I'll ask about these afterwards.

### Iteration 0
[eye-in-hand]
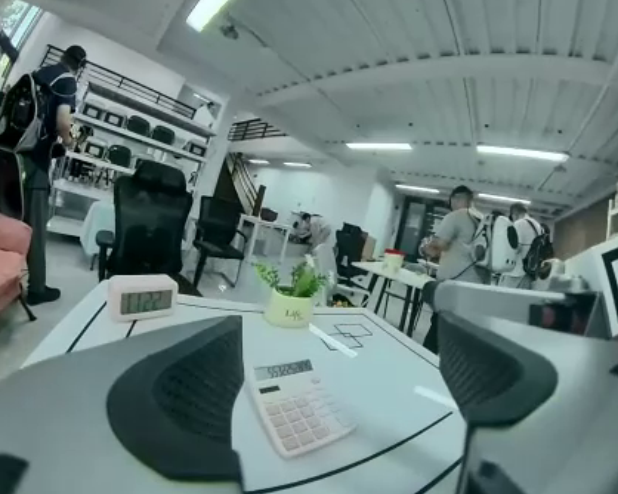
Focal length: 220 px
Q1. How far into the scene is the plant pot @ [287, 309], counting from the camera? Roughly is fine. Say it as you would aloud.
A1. fifty-five centimetres

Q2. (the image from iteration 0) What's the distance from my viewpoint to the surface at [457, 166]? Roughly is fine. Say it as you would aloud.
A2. three hundred seventy-one centimetres

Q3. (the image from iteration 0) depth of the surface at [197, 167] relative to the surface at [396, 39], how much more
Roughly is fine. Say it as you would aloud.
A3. one hundred seventy-seven centimetres


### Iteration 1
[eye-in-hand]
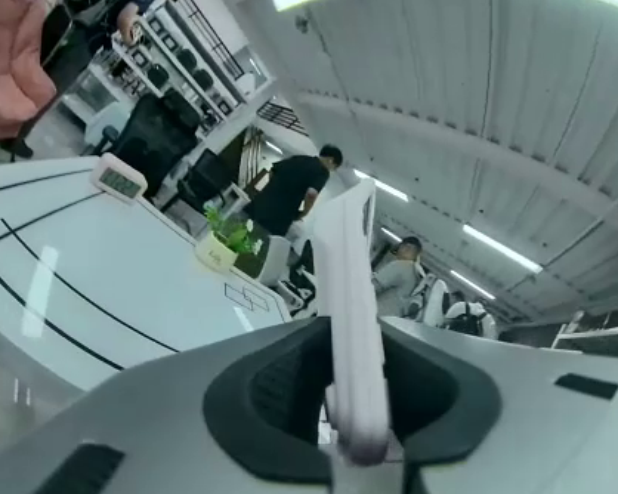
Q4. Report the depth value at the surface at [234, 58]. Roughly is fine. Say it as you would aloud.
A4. two hundred ninety-four centimetres

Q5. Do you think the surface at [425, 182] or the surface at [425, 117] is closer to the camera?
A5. the surface at [425, 117]

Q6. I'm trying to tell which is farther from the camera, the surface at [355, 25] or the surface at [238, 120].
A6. the surface at [238, 120]

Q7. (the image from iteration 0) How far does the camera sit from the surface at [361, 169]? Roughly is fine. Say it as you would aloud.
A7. four hundred forty-two centimetres

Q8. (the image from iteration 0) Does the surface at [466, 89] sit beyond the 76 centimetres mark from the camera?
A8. yep

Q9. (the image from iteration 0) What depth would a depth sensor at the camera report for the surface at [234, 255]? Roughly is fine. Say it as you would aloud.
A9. two hundred thirty-five centimetres

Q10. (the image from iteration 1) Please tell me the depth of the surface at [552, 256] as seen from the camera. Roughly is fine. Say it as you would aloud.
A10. two hundred eleven centimetres

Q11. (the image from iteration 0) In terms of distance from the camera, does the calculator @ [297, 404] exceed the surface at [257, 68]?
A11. nope

